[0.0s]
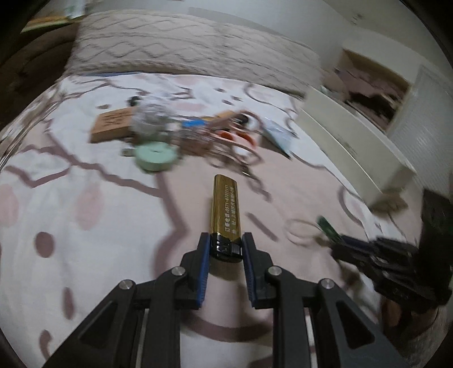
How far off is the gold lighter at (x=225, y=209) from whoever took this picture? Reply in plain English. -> I'd say 5.2 in.
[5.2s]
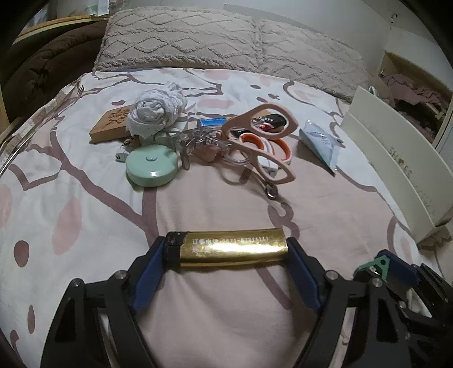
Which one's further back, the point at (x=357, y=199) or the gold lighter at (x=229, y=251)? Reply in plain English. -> The point at (x=357, y=199), by depth.
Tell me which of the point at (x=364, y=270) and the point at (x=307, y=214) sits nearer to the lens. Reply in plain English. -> the point at (x=364, y=270)
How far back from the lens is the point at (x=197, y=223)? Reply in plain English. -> 4.7 in.
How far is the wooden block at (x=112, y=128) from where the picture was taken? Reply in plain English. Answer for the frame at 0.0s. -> It's roughly 7.1 in from the lens.
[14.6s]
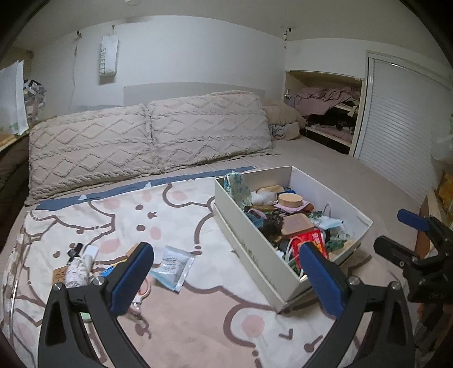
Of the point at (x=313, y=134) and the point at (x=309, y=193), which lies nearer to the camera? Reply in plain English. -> The point at (x=309, y=193) is closest.
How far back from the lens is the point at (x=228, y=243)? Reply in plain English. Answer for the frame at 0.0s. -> Its depth is about 4.5 in.
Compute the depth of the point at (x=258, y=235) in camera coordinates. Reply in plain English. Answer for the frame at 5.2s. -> It's roughly 4.3 in from the lens.
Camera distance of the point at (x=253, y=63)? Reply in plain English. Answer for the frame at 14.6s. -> 46.0 in from the camera.
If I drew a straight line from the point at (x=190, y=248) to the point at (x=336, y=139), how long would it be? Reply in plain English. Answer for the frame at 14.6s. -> It's about 52.1 in.
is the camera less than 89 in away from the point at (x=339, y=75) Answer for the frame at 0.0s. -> Yep.
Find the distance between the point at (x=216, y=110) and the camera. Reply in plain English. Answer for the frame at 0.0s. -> It's roughly 12.6 in from the lens.
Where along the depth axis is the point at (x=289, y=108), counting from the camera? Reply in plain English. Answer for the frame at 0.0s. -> The depth is 19.3 in.
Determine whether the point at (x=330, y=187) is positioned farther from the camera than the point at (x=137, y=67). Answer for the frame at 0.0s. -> Nope.
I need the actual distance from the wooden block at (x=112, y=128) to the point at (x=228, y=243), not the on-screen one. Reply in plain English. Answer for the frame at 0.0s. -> Around 8.0 in, point to point.
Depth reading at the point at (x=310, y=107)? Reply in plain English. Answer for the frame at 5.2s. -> That's 13.2 in.
